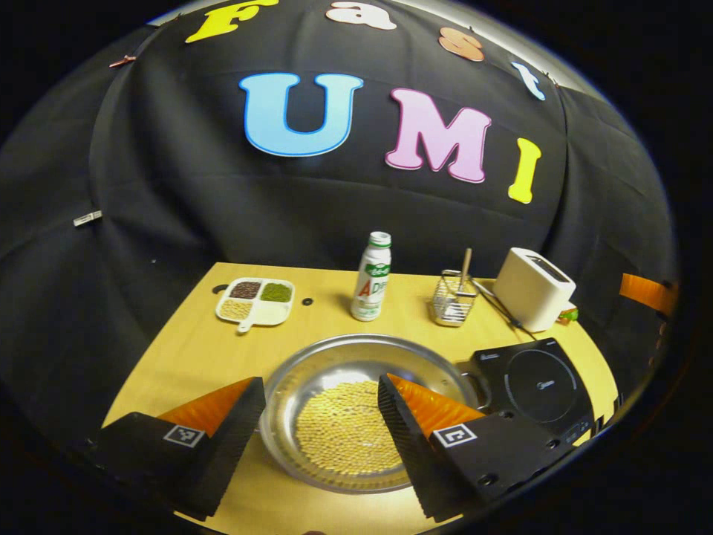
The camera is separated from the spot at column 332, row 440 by 23.4 centimeters.
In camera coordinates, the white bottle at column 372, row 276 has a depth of 43.9 centimeters.
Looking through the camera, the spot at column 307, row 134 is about 50.8 centimeters away.
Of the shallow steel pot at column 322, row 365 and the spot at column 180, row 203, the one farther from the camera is the spot at column 180, row 203.
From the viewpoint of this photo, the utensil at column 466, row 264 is 52.8 centimeters away.
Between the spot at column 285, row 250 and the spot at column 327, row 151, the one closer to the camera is the spot at column 327, row 151.
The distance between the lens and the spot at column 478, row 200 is 71.1 centimeters.
